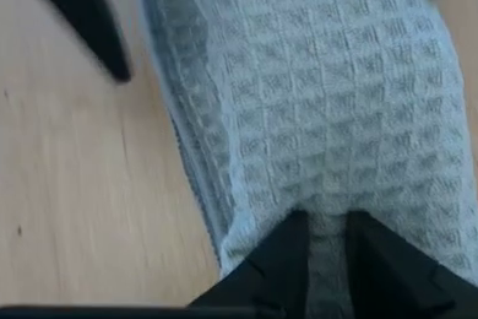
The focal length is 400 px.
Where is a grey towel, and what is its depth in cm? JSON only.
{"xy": [337, 111], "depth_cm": 9.9}
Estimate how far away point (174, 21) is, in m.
0.134
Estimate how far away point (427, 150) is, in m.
0.100
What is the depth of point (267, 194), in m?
0.098
